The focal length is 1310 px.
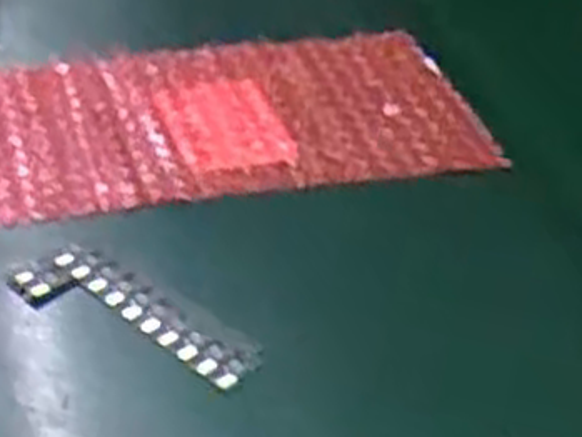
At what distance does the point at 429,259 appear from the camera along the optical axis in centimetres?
52.9

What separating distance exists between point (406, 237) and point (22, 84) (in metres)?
0.197

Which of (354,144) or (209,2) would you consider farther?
(209,2)

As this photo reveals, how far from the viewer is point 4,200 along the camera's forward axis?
0.528 m

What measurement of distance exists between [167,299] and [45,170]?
0.102 meters

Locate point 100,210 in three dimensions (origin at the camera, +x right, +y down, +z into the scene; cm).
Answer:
(-7.8, -0.3, 53.7)

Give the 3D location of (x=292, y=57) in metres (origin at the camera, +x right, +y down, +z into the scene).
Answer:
(0.000, -0.077, 0.643)

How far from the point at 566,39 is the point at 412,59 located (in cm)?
41.7

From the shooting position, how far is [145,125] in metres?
0.585

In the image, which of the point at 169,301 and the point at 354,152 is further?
the point at 354,152

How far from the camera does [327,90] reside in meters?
0.622

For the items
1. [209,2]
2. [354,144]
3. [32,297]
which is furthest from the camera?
[209,2]

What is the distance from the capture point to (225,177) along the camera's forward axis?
1.838 ft

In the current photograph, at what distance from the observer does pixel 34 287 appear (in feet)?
1.602

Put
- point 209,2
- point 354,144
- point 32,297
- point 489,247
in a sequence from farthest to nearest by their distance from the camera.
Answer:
1. point 209,2
2. point 354,144
3. point 489,247
4. point 32,297

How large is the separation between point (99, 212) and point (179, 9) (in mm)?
405

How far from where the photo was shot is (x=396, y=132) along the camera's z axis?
596mm

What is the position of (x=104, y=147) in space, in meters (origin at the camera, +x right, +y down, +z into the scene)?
(-0.082, -0.031, 0.572)

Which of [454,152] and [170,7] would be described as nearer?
[454,152]

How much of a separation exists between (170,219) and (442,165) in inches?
5.05

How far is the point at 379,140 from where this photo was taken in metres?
0.594

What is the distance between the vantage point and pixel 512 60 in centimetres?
107.7

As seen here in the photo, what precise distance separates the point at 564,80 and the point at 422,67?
1.442 feet
